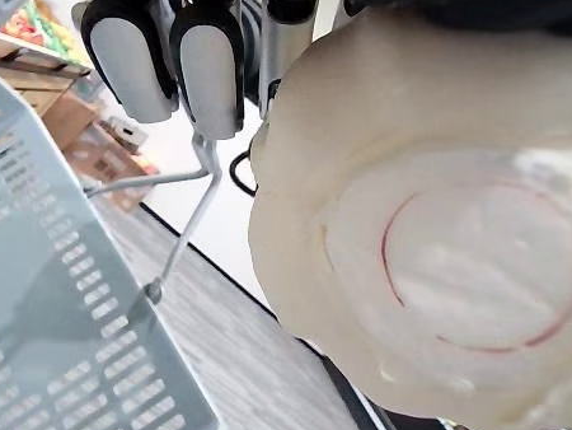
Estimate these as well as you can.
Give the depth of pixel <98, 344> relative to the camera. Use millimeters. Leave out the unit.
257
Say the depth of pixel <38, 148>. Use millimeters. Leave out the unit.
298
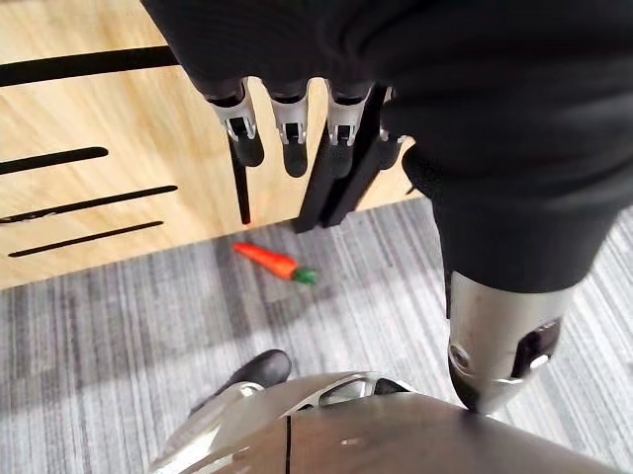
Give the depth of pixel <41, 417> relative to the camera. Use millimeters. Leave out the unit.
492
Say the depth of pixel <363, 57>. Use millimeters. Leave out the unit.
63
